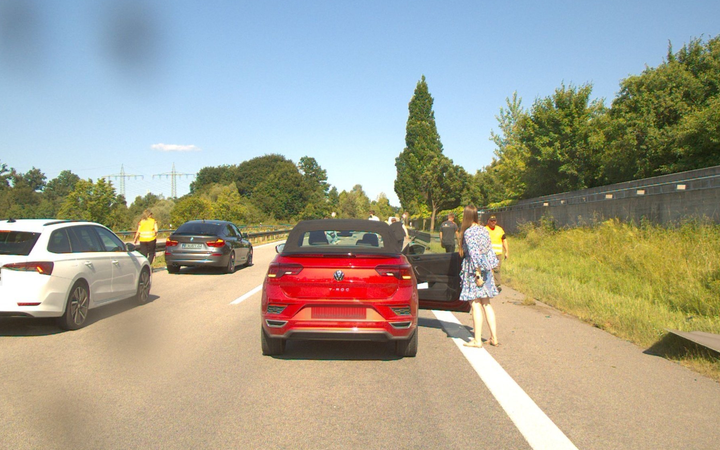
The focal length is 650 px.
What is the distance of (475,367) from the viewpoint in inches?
284

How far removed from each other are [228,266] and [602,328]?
37.3 feet

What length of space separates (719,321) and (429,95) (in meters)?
56.2

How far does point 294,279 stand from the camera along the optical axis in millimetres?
6906

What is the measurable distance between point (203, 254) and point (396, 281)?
11.8 meters

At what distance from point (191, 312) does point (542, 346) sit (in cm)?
577

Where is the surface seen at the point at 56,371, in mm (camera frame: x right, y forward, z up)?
(-3095, 6675, -1429)

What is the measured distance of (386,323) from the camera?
681 cm

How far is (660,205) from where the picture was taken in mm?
18804

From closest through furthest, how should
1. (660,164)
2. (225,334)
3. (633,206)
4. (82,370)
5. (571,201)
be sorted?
(82,370), (225,334), (633,206), (660,164), (571,201)

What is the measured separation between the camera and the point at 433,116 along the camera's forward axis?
65.4 m

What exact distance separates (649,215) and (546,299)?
8429mm

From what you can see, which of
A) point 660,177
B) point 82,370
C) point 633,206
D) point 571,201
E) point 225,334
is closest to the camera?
point 82,370

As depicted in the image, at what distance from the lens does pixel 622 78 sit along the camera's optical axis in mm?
22089

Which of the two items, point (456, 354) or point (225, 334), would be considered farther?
point (225, 334)

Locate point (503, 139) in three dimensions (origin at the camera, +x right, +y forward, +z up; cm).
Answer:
(976, 4396, 554)

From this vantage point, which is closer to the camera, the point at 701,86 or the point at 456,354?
the point at 456,354

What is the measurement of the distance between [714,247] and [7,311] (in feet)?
43.8

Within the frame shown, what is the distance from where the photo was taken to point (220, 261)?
17966 mm

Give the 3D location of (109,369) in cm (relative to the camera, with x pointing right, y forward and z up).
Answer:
(-258, 672, -141)

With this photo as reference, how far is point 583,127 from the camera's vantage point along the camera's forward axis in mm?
28656

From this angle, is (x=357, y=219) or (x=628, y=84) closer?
(x=357, y=219)

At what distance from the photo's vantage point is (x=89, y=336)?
8569mm
